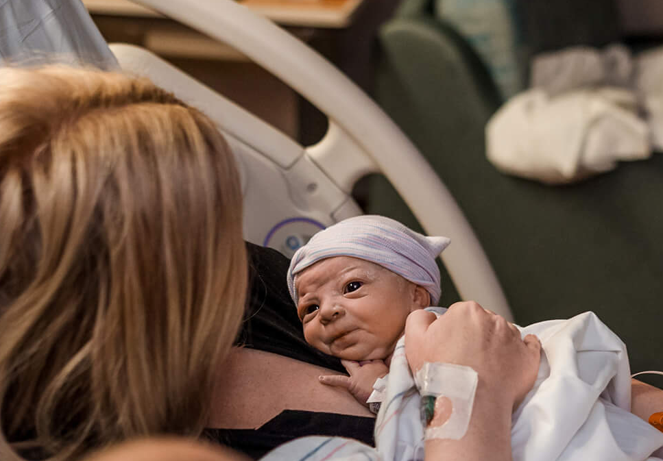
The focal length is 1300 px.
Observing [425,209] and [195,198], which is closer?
[195,198]

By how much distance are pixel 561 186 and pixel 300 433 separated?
1.61 metres

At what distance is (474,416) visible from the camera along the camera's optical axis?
1.05 meters

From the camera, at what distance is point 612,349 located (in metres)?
1.24

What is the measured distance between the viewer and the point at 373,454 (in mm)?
1026

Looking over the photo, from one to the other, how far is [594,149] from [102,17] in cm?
102

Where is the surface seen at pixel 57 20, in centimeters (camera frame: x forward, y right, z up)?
(145, -29, 22)

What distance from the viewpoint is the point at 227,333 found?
1.05 metres

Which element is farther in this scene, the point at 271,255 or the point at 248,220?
the point at 248,220

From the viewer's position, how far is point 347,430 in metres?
1.10

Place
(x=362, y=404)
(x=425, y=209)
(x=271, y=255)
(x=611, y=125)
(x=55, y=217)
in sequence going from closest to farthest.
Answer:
(x=55, y=217) → (x=362, y=404) → (x=271, y=255) → (x=425, y=209) → (x=611, y=125)

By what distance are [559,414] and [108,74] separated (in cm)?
48

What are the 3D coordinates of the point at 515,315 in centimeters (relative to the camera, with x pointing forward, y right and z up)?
(274, 39, -18)

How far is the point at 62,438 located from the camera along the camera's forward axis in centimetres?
101

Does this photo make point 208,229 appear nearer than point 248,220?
Yes

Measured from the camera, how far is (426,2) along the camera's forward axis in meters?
2.86

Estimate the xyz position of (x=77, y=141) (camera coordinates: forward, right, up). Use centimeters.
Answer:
(100, -19, 7)

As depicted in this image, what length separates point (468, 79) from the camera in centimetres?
262

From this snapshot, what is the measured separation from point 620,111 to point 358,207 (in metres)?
0.95

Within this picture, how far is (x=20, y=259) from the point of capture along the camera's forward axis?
1.02 metres

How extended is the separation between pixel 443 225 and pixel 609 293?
103 centimetres

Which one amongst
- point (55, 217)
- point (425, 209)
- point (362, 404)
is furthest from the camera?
point (425, 209)

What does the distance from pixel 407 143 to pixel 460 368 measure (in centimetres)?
75
